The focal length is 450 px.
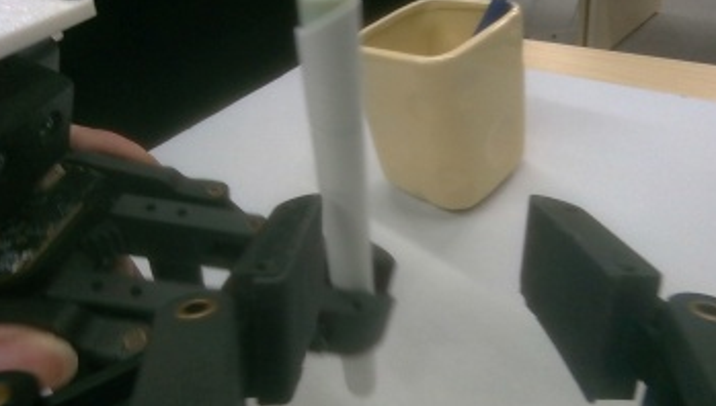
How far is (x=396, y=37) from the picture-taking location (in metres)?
0.290

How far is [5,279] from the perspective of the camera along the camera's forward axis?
4.58 inches

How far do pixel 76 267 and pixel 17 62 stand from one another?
6.2cm

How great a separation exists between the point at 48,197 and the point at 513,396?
7.68 inches

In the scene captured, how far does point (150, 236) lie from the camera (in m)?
0.153

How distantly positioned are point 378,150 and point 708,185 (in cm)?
20.5

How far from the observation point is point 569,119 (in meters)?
0.339

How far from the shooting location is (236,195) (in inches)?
14.62

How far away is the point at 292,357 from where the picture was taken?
0.076 m

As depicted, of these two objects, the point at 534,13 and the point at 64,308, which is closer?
the point at 64,308

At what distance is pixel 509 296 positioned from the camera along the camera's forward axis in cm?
23.6

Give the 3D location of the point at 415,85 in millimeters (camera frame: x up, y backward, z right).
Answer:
(63, -236, 31)

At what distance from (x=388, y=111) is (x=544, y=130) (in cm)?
14.4

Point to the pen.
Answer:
(335, 156)

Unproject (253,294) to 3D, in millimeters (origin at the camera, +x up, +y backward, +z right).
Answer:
(-14, -71, -16)

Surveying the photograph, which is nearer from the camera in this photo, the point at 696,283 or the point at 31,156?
the point at 31,156

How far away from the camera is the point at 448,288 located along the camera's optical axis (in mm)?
251

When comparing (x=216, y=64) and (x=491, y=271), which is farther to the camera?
(x=216, y=64)
